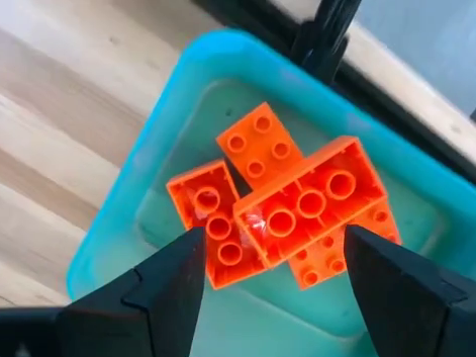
[request] Is the block at (305, 203) more than 2 cm in width?
[reply] yes
[request] Check the length of the block at (305, 203). Report lengths in centimeters.
[reply] 6.5 cm
[request] When you look at this picture and think about how far things are from the camera, which would you say is nearer, the block at (305, 203) or the teal tray at (269, 323)?
[reply] the block
